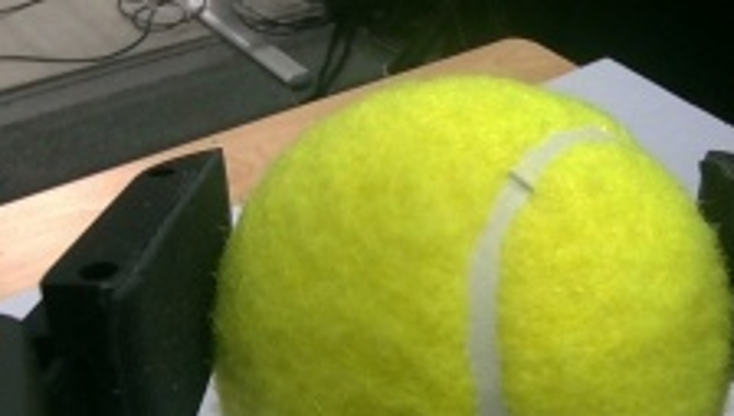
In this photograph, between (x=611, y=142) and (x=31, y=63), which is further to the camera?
(x=31, y=63)

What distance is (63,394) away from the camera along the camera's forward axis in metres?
0.07

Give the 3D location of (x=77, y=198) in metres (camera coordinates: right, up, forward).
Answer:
(-0.185, 0.005, 0.471)

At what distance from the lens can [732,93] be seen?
124.2cm

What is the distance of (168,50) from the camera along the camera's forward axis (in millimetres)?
2056

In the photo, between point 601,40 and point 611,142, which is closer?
point 611,142

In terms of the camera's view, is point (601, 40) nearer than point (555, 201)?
No

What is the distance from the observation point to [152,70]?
198.1 cm

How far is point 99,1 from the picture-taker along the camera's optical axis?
228.6 centimetres

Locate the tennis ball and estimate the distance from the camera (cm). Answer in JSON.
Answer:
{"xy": [476, 329], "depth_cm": 5.9}

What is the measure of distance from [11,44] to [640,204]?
7.327 ft

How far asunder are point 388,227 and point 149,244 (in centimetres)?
3.2

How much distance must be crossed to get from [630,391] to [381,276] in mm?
25

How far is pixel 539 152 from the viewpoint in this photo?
65 mm

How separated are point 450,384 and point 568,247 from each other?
1.6 centimetres

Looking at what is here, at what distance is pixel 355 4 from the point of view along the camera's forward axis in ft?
6.97

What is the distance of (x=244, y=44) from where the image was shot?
205.8cm

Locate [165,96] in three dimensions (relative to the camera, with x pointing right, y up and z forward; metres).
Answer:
(-0.508, 0.280, 1.878)
